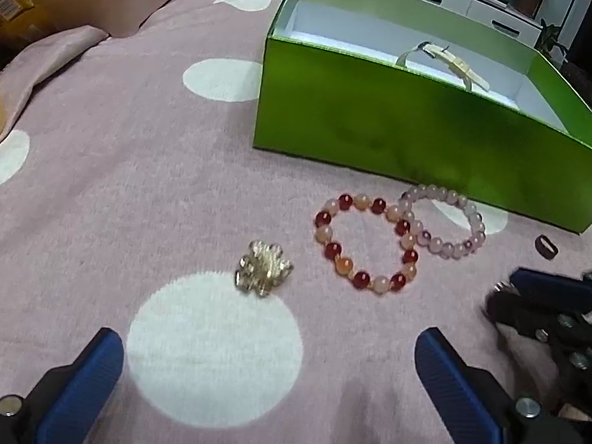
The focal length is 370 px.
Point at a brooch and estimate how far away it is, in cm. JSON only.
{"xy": [261, 273], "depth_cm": 15.6}
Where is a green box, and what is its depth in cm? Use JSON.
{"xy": [416, 130], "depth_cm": 18.8}
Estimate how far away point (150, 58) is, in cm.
28.0
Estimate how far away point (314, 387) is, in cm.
13.7
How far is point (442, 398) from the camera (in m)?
0.088
